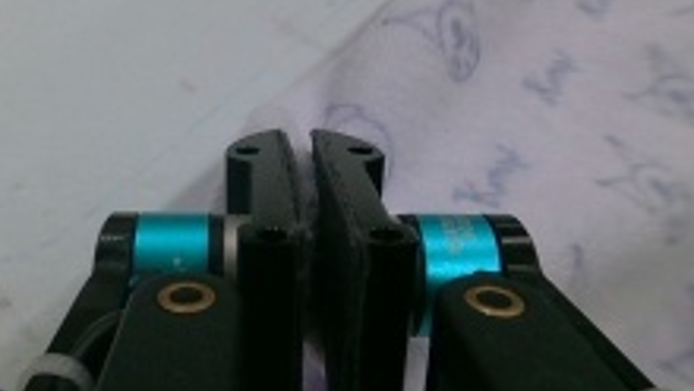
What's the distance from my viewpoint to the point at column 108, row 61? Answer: The depth of the point at column 108, row 61 is 20.0 cm.
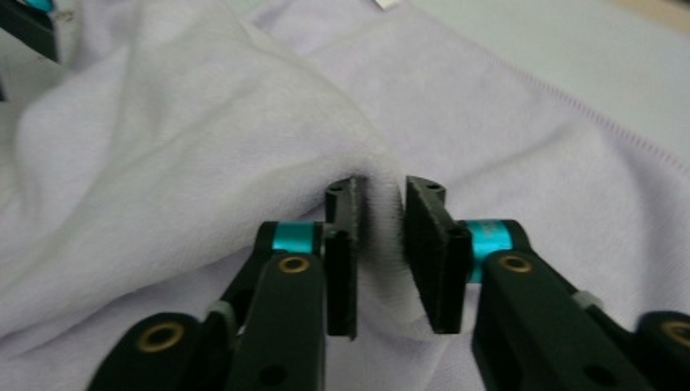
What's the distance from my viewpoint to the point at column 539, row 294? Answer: The depth of the point at column 539, row 294 is 6.0 cm.
